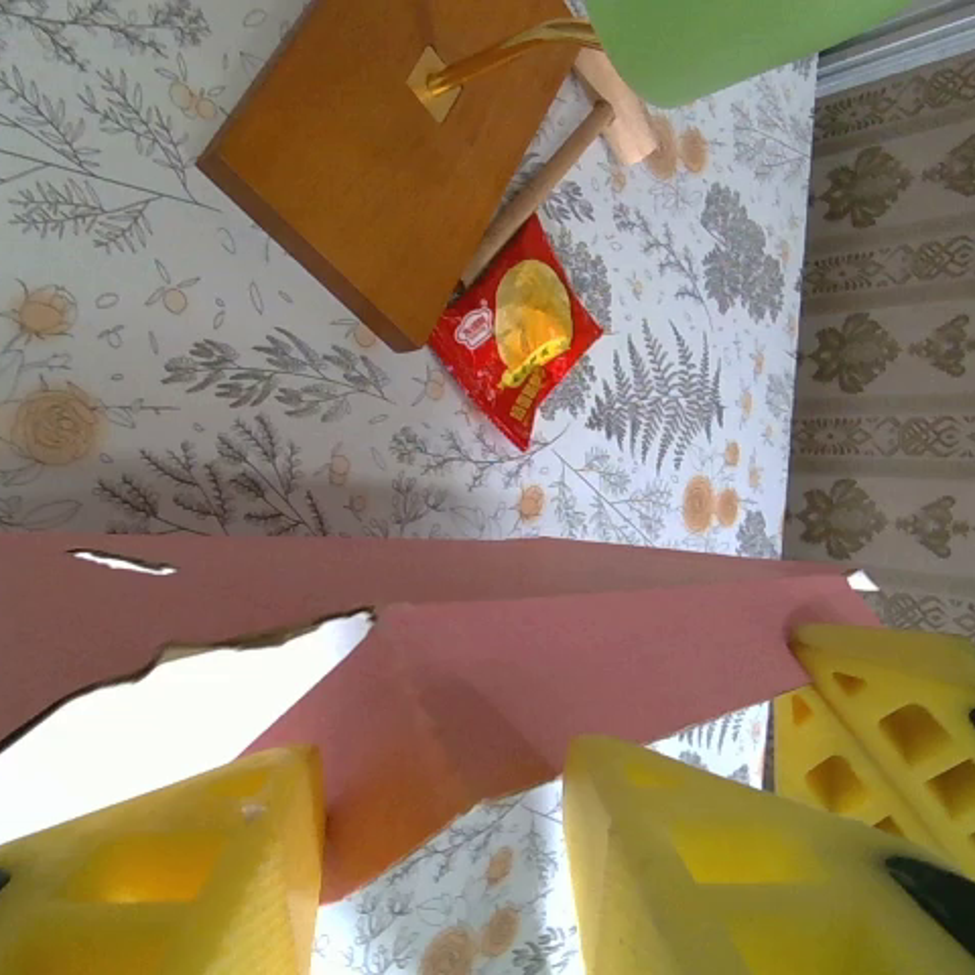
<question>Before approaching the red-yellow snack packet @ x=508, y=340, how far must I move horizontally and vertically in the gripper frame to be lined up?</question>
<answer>You'd move 3.6 centimetres to the right and 3.5 centimetres down.</answer>
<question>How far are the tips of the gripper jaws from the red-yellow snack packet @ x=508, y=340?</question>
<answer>Looks like 32.6 centimetres.</answer>
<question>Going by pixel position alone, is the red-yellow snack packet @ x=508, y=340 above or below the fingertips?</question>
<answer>The red-yellow snack packet @ x=508, y=340 appears above the fingertips in the photo.</answer>
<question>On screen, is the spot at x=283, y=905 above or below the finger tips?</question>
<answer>In the picture, the spot at x=283, y=905 is below the finger tips.</answer>
